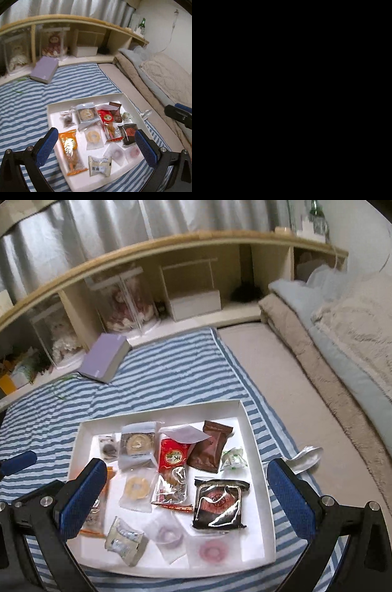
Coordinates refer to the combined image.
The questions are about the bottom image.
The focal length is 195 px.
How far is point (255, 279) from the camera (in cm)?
65.8
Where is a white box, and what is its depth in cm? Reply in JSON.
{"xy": [256, 449], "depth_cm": 27.0}
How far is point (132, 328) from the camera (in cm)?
56.0
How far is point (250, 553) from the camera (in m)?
0.207
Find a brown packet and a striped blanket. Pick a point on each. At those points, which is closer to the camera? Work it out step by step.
Brown packet: pixel (212, 446), depth ~ 31.6 cm
Striped blanket: pixel (178, 374), depth ~ 45.0 cm
Comparison: 31.6 < 45.0
Closer to the camera: brown packet
